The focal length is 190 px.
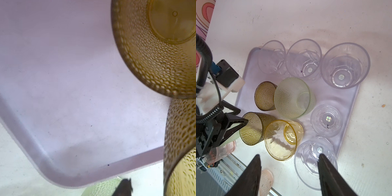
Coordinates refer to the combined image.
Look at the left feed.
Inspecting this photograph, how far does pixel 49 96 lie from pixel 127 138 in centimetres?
8.4

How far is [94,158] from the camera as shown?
0.221 meters

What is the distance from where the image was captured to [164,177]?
9.2cm

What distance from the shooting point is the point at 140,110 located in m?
0.183

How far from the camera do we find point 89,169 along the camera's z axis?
0.229m

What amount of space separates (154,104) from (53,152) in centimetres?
11.8

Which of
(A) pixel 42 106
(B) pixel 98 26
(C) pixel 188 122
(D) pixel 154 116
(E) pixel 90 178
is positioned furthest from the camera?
(E) pixel 90 178

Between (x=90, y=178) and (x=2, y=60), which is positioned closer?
(x=2, y=60)

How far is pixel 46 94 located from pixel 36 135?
0.152ft

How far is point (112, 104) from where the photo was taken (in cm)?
18.8

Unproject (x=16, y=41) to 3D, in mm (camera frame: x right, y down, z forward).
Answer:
(-62, -45, 185)

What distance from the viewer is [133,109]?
0.185 metres

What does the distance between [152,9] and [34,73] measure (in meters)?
0.117

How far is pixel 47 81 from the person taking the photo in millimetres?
195

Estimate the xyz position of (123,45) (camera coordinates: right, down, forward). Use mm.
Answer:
(12, -23, 88)

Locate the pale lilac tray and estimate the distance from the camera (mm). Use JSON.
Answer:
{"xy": [19, 43], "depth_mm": 186}

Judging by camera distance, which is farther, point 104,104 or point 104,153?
point 104,153

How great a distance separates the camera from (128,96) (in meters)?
0.181
